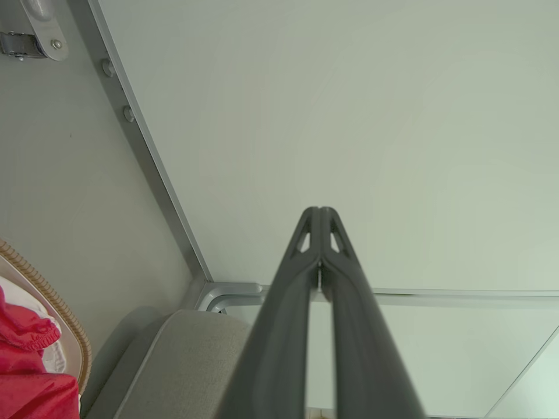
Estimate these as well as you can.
The estimated depth of the surface at (190,48) from the camera is 53.0 centimetres.
The estimated depth of the surface at (481,309) from the camera is 82.5 centimetres.
The distance between the camera and the surface at (314,112) comes out to 55.8 centimetres.
